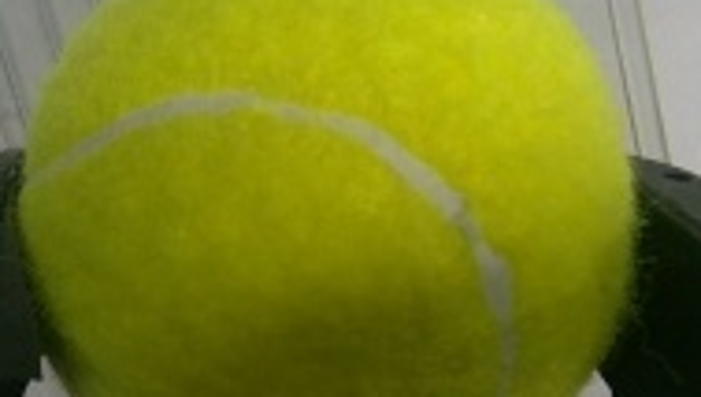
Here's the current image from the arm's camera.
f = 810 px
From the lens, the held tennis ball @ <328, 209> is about 0.06 m away.
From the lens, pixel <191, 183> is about 0.06 m away.
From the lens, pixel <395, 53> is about 0.06 m away.
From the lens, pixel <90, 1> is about 0.16 m away.
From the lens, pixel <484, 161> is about 0.06 m away.
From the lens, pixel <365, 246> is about 0.06 m away.
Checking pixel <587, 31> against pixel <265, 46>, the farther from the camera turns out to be pixel <587, 31>.
